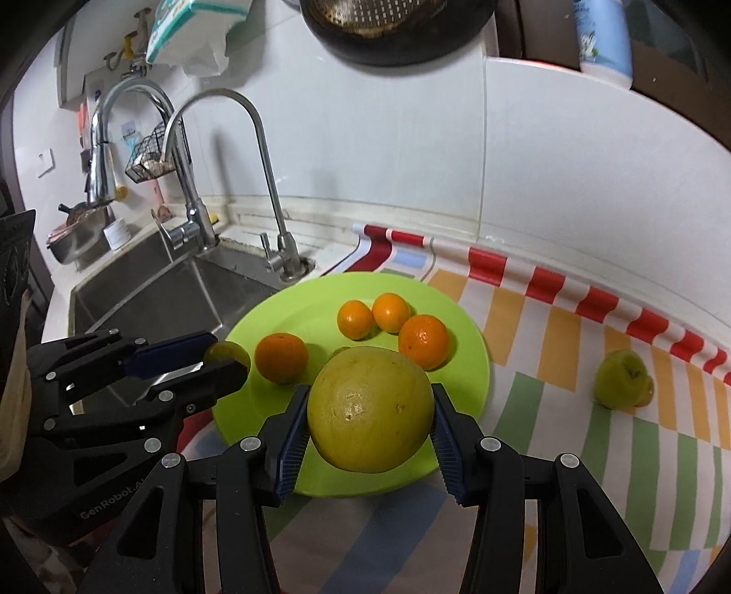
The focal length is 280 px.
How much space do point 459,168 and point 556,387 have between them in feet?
0.76

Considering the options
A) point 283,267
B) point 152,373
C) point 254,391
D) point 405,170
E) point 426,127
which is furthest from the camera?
point 283,267

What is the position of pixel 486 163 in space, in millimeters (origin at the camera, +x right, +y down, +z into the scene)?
(119, -153, 238)

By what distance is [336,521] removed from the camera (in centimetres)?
13.4

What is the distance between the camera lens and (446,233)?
30.5 cm

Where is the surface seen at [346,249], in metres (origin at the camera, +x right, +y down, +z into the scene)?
(-0.032, -0.091, 0.384)

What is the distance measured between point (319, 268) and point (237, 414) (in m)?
0.22

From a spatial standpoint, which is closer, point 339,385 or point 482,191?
point 339,385

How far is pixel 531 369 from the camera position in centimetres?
20.5

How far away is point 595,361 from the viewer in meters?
0.20

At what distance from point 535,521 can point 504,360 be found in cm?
13.5

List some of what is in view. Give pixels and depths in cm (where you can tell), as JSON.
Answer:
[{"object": "striped mat", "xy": [571, 329], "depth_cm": 23.2}, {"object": "green apple", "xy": [622, 378]}, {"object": "large yellow-green citrus", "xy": [370, 409], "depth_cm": 8.6}]

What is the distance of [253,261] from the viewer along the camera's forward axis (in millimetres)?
421

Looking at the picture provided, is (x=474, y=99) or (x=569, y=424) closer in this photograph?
(x=569, y=424)

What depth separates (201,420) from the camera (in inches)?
7.39

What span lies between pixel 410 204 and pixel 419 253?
0.205 ft

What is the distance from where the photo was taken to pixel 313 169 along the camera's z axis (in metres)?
0.36

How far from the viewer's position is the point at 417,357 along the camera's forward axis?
0.20 metres
